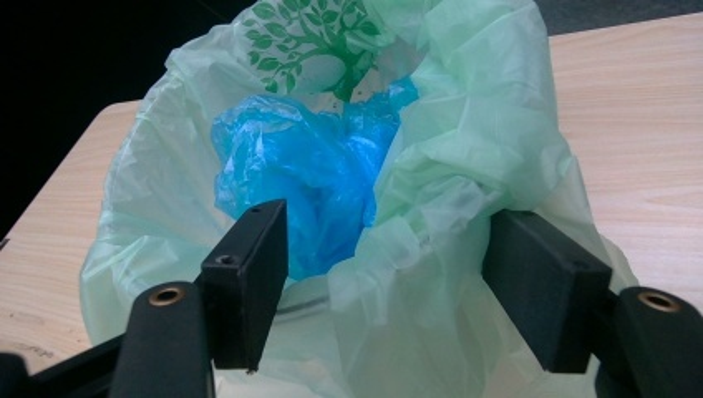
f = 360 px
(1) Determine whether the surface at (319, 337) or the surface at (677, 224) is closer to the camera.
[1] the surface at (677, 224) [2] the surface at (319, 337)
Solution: 2
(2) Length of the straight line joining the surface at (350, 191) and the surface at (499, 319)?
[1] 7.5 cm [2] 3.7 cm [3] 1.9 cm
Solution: 1
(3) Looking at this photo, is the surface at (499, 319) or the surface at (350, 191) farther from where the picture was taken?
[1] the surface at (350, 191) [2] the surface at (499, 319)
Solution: 1
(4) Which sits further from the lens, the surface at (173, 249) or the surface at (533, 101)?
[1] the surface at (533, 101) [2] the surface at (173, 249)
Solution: 2
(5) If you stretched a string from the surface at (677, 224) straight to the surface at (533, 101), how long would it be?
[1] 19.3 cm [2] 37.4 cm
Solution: 1
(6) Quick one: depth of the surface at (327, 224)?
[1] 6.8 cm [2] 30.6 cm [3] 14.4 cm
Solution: 3
